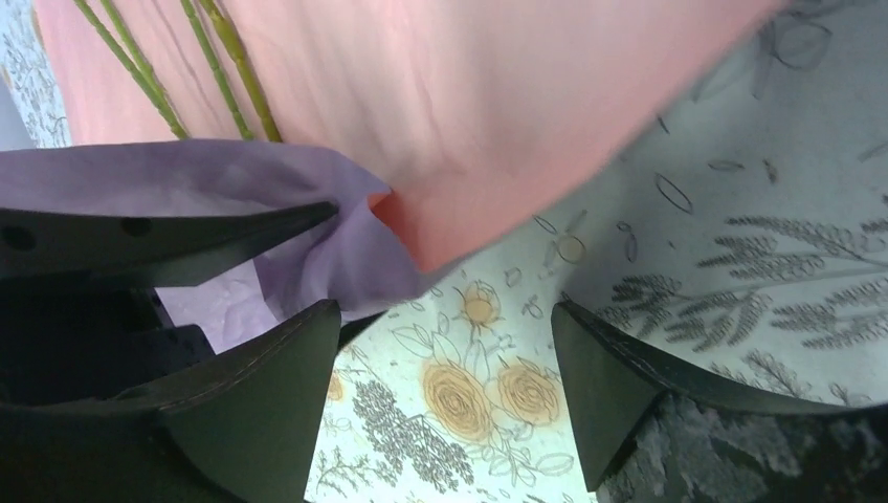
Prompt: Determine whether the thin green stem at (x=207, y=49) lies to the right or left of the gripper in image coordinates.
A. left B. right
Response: A.

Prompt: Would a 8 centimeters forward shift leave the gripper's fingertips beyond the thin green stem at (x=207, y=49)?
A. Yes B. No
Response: B.

